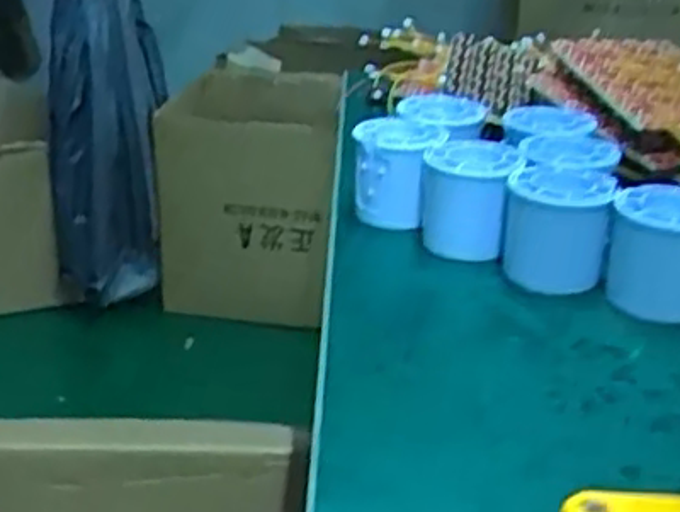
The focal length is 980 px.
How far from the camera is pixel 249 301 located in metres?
2.058

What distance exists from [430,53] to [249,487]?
0.413 metres

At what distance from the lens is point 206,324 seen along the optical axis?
2086 mm

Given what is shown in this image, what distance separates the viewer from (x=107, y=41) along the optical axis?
1.843m

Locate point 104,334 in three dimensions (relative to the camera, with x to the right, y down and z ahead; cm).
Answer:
(-49.9, 16.6, 207.2)

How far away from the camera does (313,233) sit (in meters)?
1.946

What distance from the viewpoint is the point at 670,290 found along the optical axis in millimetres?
492

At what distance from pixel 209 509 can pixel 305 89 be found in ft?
4.733

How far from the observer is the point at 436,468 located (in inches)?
14.63

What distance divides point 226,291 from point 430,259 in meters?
1.539

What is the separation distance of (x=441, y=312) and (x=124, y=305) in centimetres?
165.0

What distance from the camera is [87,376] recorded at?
81.20 inches

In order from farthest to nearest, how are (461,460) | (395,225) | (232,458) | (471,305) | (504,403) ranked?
(232,458)
(395,225)
(471,305)
(504,403)
(461,460)

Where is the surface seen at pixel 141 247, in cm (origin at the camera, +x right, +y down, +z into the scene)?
(-40.1, -1.7, 198.5)

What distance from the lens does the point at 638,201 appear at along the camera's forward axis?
0.504 m

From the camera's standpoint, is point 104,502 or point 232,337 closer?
point 104,502

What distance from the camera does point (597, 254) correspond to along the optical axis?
0.511m

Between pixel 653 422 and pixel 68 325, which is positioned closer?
pixel 653 422

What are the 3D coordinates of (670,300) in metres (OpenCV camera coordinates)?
(0.165, 0.022, 0.494)

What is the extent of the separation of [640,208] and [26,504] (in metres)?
0.643

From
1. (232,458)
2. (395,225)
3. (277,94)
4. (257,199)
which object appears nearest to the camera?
(395,225)

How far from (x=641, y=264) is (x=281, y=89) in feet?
5.874

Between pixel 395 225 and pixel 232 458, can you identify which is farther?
pixel 232 458
